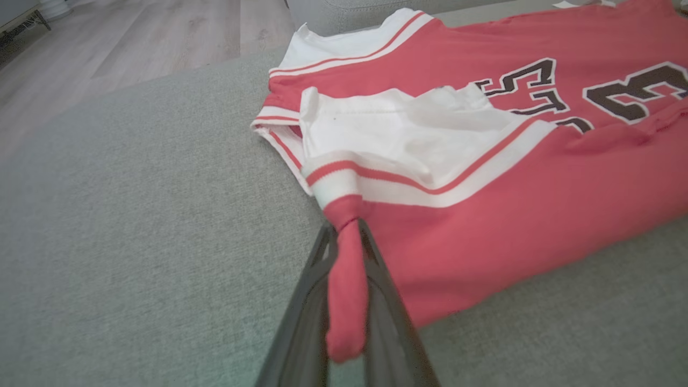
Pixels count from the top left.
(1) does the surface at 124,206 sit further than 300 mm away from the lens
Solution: no
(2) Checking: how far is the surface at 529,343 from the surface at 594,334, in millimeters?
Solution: 28 mm
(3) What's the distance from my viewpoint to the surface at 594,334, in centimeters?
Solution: 10.2 cm
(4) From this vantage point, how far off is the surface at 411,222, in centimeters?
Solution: 11.7 cm
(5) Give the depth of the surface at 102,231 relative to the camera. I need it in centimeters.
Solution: 15.3 cm
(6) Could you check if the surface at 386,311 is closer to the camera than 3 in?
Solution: yes
